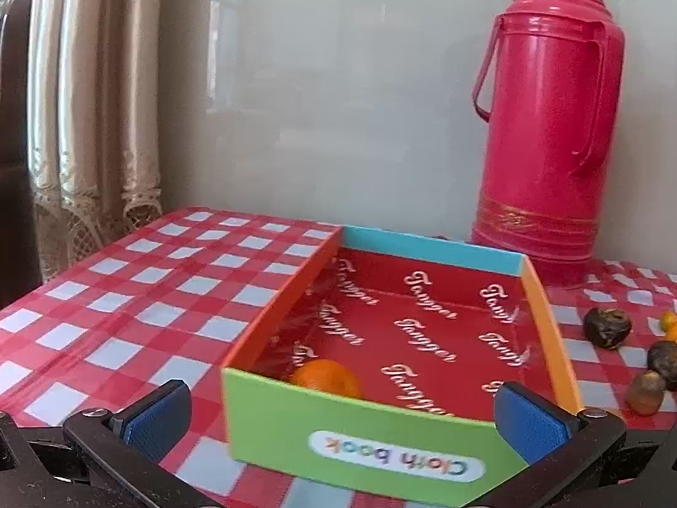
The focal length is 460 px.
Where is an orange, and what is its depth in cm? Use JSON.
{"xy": [319, 375], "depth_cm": 23.4}
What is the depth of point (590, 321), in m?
0.359
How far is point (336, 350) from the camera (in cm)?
32.5
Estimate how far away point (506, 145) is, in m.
0.452
